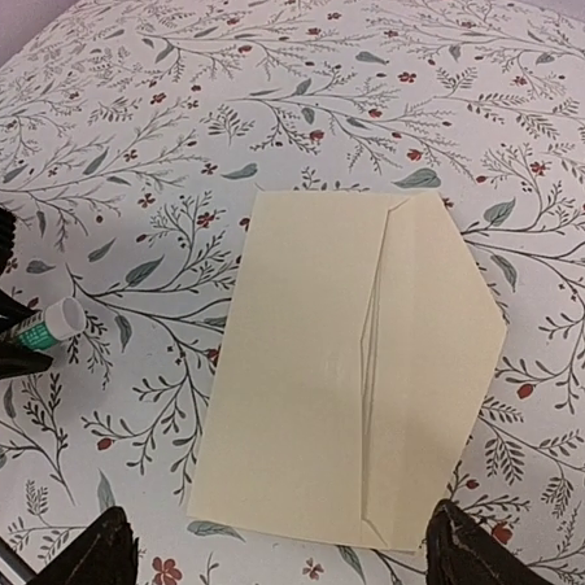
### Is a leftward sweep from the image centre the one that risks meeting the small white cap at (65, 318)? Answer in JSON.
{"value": "yes"}

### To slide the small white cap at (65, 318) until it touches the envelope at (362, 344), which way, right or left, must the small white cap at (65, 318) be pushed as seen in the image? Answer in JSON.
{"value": "right"}

